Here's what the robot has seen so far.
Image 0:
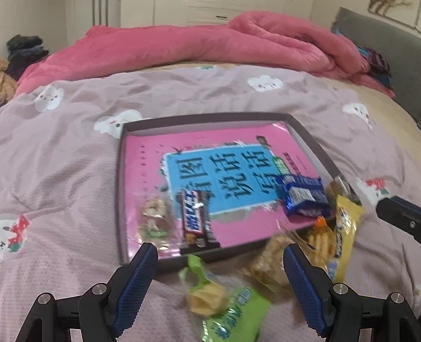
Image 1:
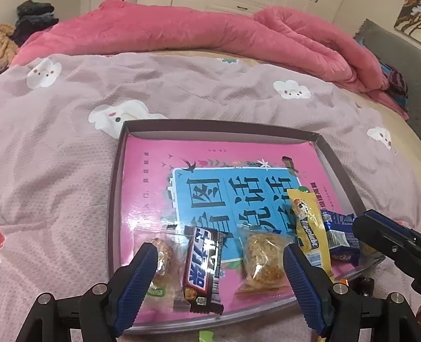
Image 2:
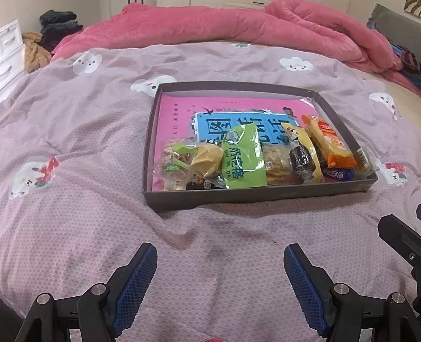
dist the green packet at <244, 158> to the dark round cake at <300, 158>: 7cm
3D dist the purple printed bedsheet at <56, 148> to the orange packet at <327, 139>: 39cm
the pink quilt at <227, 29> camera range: 64cm
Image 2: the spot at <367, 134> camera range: 33cm
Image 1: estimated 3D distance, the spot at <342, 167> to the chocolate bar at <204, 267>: 25cm
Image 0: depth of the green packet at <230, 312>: 15cm
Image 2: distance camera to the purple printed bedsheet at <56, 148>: 27cm
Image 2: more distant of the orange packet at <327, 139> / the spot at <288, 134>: the spot at <288, 134>
